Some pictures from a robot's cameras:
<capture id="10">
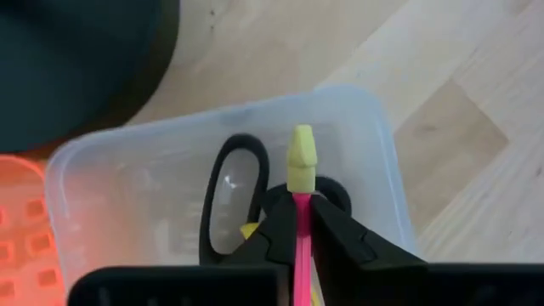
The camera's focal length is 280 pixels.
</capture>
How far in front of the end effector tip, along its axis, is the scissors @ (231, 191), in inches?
About 0.8 in
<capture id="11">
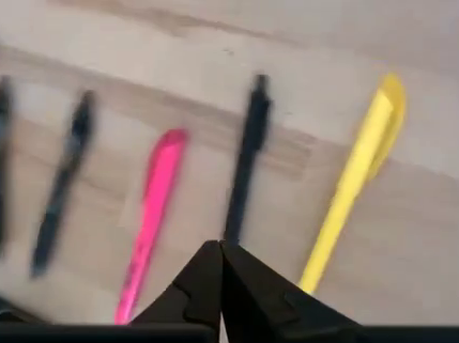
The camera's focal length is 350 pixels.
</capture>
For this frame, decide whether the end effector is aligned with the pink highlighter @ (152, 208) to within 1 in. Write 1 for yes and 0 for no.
0
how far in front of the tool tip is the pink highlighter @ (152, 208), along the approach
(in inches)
About 4.1 in
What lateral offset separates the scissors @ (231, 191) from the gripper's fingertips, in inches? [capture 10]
Left 1.2 in
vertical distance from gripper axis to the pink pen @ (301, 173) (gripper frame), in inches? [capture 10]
Up 0.7 in
